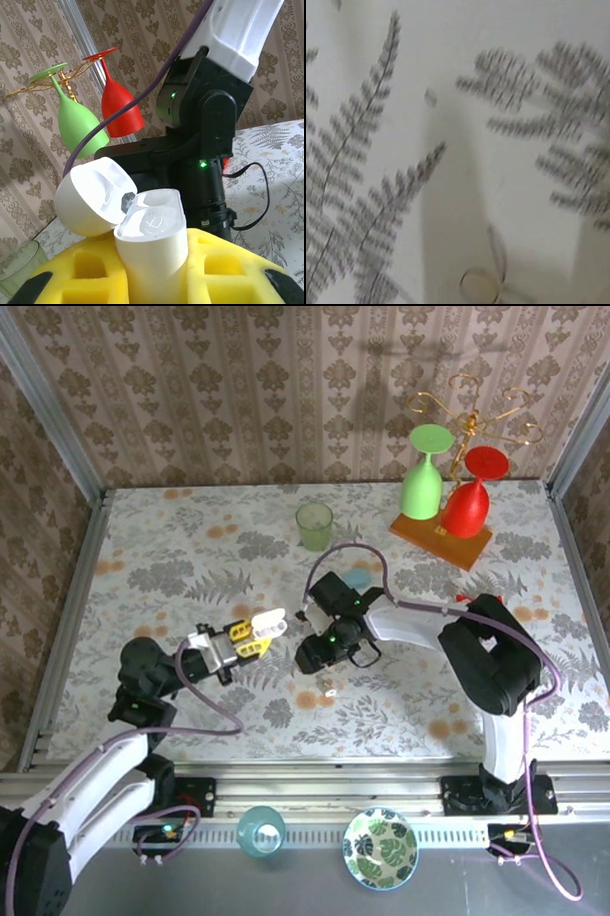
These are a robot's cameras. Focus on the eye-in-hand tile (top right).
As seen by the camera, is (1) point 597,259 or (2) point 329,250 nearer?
(1) point 597,259

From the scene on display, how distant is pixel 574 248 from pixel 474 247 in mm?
21

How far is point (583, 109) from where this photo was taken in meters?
0.087

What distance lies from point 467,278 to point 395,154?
0.031 metres

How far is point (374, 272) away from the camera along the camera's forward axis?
0.349 feet

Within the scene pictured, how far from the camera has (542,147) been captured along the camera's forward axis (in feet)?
0.295

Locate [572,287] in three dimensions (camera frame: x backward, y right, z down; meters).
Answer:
(-0.090, 0.022, 0.026)

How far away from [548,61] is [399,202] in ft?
0.140

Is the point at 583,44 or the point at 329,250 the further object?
the point at 329,250

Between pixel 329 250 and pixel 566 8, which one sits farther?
pixel 329 250

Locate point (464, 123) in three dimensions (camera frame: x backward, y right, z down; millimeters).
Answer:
(-95, 1, -6)

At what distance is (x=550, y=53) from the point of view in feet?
0.289

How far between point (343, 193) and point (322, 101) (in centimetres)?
2.2

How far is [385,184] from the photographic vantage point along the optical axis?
0.103 m

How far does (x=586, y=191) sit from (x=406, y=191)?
38 millimetres

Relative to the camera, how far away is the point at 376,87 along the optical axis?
0.336 ft

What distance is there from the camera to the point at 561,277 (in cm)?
9.0

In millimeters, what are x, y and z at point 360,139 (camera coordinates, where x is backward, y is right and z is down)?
(-105, -22, -3)

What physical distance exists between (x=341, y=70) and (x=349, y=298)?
0.176 ft

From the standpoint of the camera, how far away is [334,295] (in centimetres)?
11.1

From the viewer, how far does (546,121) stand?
0.089 meters
